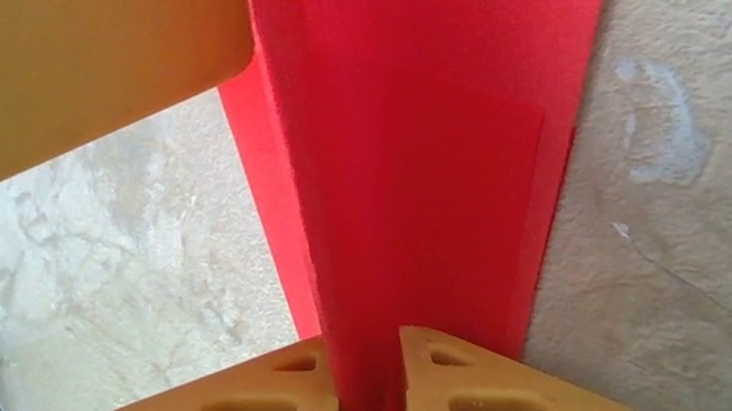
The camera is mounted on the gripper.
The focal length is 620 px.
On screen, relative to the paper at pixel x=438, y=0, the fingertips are lower.
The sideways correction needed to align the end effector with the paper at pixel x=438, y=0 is 8 mm to the right.
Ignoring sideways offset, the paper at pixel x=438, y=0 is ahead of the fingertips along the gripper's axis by 12 mm.
